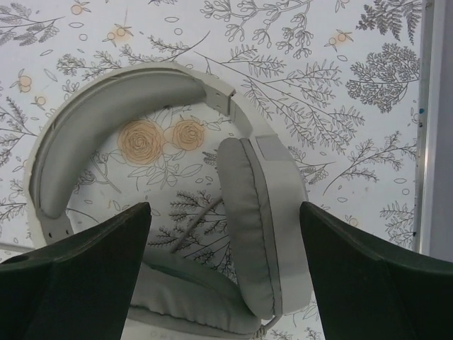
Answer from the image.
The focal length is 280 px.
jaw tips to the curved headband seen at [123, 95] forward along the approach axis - 9 cm.
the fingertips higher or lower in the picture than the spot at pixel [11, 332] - Higher.
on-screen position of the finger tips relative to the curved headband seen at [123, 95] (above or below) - Below.
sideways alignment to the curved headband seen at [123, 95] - Left by 7 cm.
